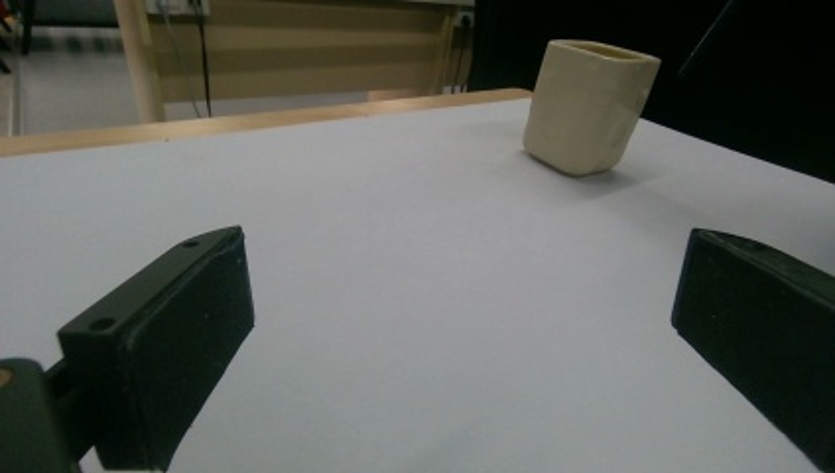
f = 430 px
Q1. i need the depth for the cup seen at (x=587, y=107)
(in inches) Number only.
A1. 14.5

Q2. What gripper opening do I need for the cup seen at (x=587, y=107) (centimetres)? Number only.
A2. 9.8

